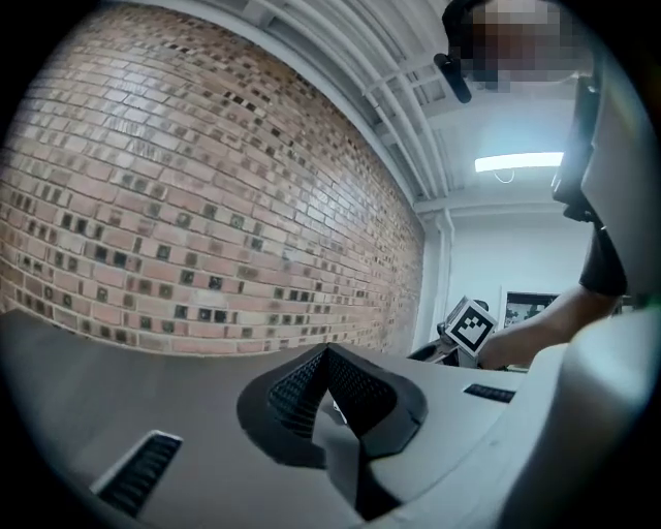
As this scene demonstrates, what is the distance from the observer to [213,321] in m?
0.461

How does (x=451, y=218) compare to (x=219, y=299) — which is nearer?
(x=219, y=299)

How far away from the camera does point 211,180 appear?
0.443 meters

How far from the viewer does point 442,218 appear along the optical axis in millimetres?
2050

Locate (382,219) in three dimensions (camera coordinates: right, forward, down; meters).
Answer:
(0.476, 1.366, -0.388)

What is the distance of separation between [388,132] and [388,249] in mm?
1254

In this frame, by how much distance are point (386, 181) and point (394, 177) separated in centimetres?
25.0

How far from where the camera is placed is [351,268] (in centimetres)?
102.8

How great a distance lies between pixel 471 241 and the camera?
201.4cm

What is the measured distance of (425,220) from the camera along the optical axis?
250.5cm

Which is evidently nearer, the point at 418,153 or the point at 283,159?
the point at 283,159

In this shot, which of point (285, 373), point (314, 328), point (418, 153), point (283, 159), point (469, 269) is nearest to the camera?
point (285, 373)

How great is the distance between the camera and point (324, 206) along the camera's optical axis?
2.780ft

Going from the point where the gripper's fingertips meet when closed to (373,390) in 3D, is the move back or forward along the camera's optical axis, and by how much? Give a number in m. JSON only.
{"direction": "back", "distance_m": 0.049}

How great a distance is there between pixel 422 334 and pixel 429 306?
1.609 ft

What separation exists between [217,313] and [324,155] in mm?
986

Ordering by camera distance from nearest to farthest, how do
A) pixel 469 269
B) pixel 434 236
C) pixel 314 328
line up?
1. pixel 314 328
2. pixel 469 269
3. pixel 434 236

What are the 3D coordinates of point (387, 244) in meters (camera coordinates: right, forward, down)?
(0.550, 1.448, -0.167)

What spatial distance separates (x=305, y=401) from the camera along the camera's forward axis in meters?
0.071

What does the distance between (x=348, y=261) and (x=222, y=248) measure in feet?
2.356

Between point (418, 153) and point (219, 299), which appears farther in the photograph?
point (418, 153)

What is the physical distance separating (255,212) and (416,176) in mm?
1921

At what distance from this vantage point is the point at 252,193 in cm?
56.1

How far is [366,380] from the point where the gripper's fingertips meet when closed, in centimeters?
4.6

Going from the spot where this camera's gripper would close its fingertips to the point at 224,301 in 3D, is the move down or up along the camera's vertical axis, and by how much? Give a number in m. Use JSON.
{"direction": "down", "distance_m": 0.091}

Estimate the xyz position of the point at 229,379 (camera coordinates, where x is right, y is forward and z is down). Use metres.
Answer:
(-0.270, 0.313, 0.317)

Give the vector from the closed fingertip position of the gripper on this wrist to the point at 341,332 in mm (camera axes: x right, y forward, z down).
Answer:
(60, 856, 410)
